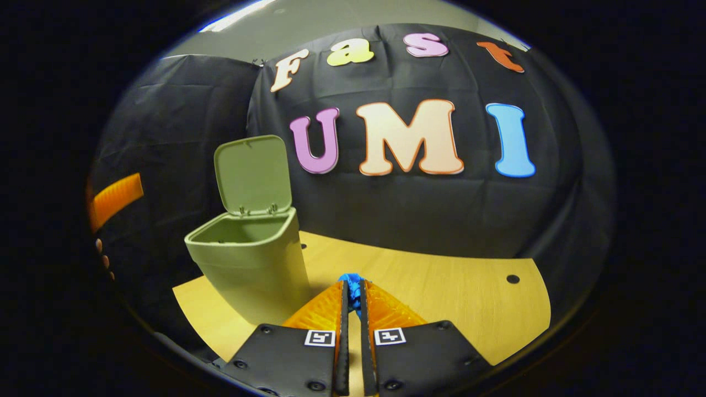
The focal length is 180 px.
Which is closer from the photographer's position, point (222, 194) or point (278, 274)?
point (278, 274)

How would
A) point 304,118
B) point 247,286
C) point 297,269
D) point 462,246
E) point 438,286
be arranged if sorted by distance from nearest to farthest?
1. point 247,286
2. point 297,269
3. point 438,286
4. point 462,246
5. point 304,118

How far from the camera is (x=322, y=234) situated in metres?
0.845

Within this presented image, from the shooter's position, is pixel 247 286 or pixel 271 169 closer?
pixel 247 286

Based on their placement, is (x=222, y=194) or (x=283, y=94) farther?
(x=283, y=94)

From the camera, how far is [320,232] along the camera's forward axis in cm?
84.9

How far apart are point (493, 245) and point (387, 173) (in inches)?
20.88

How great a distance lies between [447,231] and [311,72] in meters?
1.001

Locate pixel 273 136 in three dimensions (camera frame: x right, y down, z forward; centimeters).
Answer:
(-18.6, -17.8, 35.6)

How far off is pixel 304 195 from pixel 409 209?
0.487 m

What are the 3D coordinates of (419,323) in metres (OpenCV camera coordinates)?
(0.033, 0.067, 0.063)

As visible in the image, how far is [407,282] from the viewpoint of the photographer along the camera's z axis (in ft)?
1.627

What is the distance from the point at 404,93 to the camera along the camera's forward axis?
505mm

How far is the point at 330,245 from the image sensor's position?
2.528ft

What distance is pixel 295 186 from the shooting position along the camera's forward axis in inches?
32.46

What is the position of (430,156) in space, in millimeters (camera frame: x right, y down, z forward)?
(263, -177, 535)

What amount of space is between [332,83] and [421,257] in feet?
2.972

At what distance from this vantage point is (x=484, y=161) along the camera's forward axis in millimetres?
449

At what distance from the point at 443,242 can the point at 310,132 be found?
2.477 feet

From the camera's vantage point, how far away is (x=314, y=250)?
728 mm

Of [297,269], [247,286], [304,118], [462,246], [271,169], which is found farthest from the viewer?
[304,118]

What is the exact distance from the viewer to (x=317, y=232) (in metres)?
0.857

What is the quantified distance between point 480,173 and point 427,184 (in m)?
0.198
